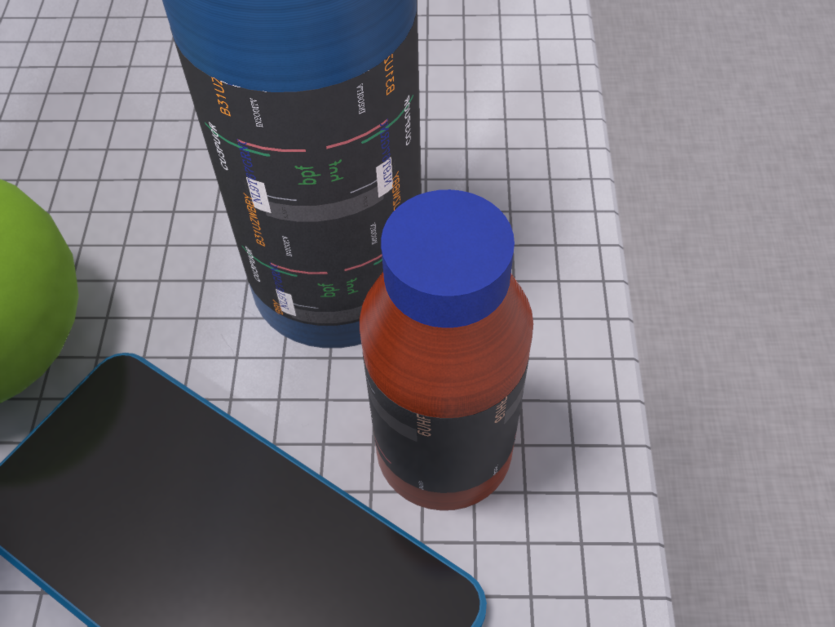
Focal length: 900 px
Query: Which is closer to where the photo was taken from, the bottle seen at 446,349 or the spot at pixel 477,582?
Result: The bottle seen at 446,349.
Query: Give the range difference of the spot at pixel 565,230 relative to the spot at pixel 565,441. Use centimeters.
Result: Approximately 4.7 centimeters.
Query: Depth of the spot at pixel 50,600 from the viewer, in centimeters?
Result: Approximately 27.0 centimeters.
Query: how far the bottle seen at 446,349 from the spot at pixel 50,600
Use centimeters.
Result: Approximately 15.2 centimeters.
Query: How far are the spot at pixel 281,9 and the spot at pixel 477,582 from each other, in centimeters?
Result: Approximately 16.6 centimeters.
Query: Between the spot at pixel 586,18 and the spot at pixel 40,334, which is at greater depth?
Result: The spot at pixel 586,18.
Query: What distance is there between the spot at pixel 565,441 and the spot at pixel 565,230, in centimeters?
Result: Approximately 8.7 centimeters.
